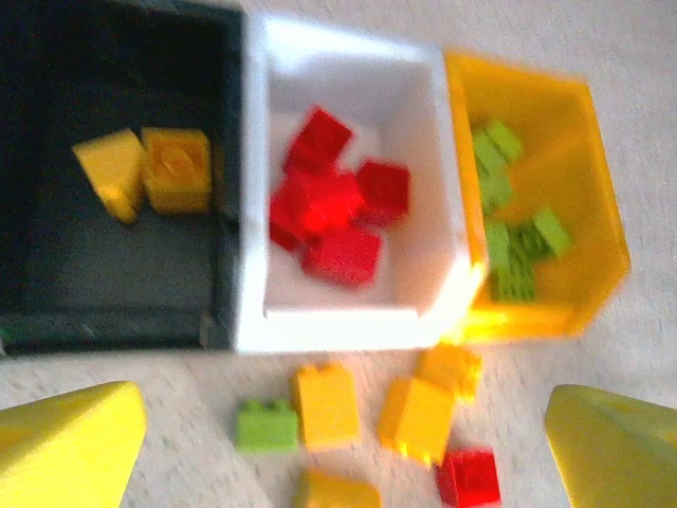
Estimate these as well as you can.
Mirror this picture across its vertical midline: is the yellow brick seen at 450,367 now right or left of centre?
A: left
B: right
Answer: A
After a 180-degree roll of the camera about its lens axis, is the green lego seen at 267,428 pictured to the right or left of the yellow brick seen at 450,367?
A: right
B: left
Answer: A
